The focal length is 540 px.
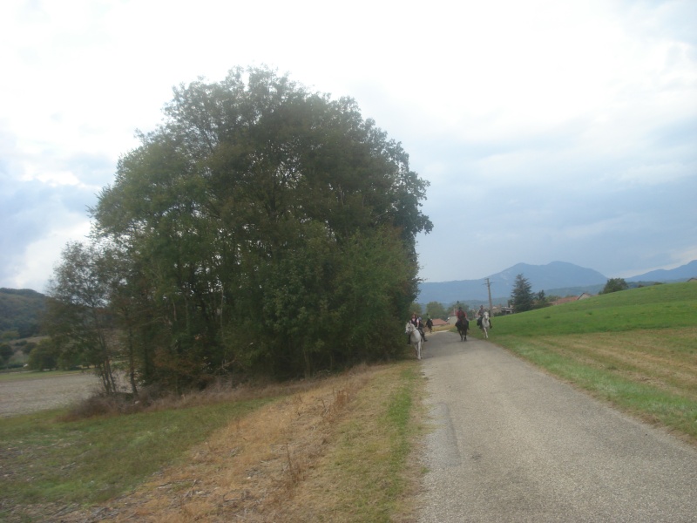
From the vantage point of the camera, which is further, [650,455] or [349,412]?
[349,412]

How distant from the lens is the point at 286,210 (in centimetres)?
2709

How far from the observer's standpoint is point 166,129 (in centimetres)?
2778

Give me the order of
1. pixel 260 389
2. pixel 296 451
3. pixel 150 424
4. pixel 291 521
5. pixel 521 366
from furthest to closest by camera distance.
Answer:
pixel 260 389, pixel 150 424, pixel 521 366, pixel 296 451, pixel 291 521

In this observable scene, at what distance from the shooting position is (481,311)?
30.8 meters

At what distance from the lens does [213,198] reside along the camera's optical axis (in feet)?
90.5

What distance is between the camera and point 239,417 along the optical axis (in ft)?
54.8

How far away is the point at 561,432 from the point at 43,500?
31.1 ft

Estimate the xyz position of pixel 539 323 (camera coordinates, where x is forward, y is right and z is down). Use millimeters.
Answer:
(38375, 13645, 4445)

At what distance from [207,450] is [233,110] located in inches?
748

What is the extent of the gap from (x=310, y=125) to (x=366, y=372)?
1298 cm

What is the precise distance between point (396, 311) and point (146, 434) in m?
18.0

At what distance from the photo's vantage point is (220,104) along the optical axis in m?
27.0

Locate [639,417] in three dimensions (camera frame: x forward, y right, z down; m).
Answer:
(8.34, 4.50, 2.41)

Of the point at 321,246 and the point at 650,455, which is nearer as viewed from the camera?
the point at 650,455

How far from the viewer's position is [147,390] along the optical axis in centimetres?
2564

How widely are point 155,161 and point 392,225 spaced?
15.6 metres

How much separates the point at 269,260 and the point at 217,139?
711 centimetres

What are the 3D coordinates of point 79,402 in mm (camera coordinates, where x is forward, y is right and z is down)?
(25219, -12603, 6598)

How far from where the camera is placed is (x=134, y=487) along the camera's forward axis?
10125 millimetres

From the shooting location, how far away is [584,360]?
1602cm

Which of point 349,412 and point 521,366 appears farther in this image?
point 521,366

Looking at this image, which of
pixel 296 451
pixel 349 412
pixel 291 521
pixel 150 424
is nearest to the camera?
pixel 291 521
